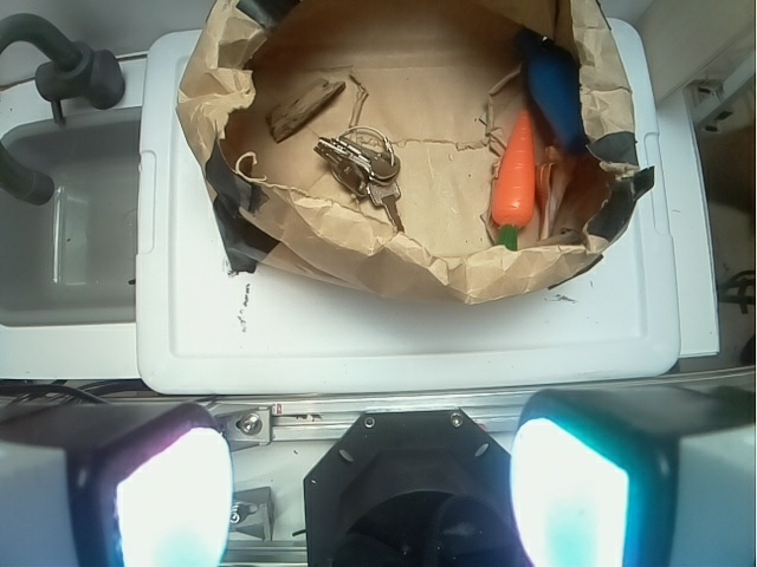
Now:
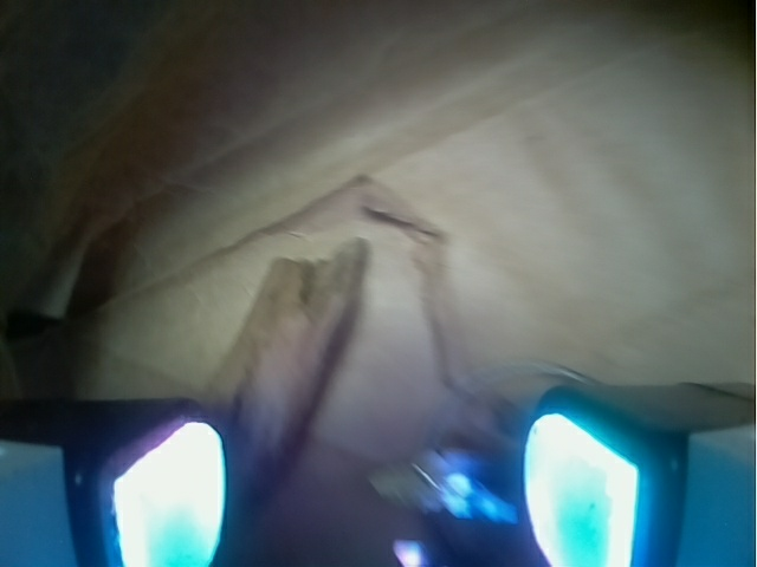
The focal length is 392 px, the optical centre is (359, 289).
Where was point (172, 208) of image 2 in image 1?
[296, 53]
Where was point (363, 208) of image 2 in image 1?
[349, 77]
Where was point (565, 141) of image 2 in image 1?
[415, 83]
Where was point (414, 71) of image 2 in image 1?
[381, 45]
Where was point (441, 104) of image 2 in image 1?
[385, 58]
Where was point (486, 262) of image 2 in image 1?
[376, 105]
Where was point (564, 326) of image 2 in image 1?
[389, 131]
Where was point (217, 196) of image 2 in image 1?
[310, 55]
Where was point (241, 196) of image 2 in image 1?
[317, 58]
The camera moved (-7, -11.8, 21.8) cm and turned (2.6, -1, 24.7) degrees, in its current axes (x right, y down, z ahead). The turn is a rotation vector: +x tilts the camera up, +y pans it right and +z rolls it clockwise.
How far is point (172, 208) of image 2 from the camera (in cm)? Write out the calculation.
In image 1: (296, 53)
Lens distortion: too large to triangulate
Estimated depth ≈ 9.5 cm
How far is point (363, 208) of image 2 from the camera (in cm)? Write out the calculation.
In image 1: (349, 77)
Lens distortion: small
Corrected for the turn = (349, 77) rotated by (-2.6, 1, -24.7) degrees = (274, 121)
Parallax in x = 274 - 363 = -89 px
Pixels from centre = 274 - 359 = -85 px
Depth = (focal length × move right - pixels from centre × move ahead) / parallax = (392 × (-7) - (-85) × 21.8) / (-89) = (-2744 - (-1853)) / (-89) = -891 / (-89) = 10.0 cm
